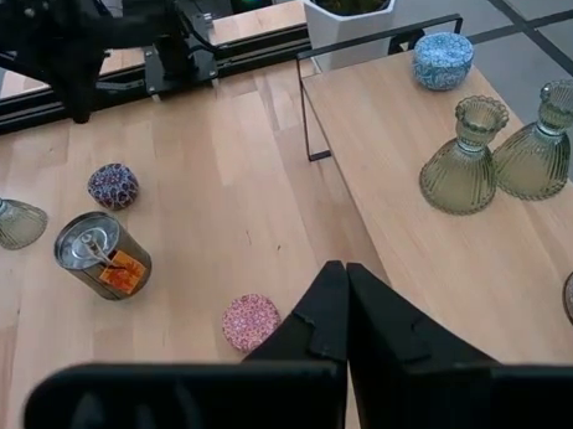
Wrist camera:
Query: Let's figure out how wide the blue speckled holder at [444, 48] is.
Result: 2.3 inches
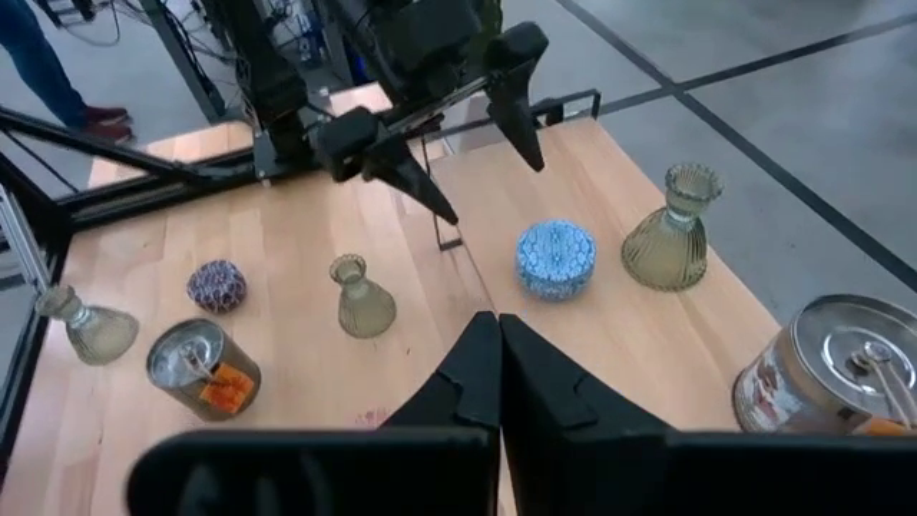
Query: Let's figure out how wide the blue patterned candle holder at [555, 248] is.
Result: 2.3 inches
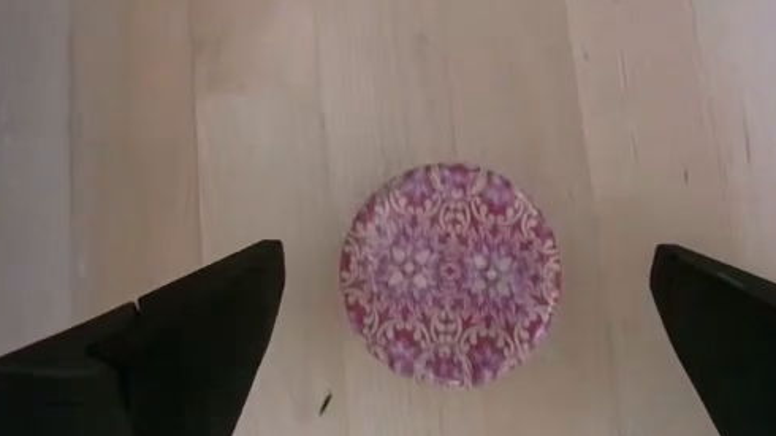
Query: Let's figure out how wide the round pink patterned candle holder at [450, 262] is.
Result: 2.5 inches
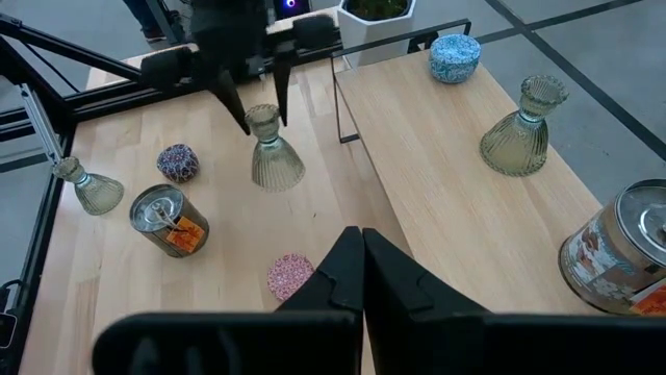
Query: Let's figure out how wide the blue round holder at [454, 48] is.
Result: 2.2 inches
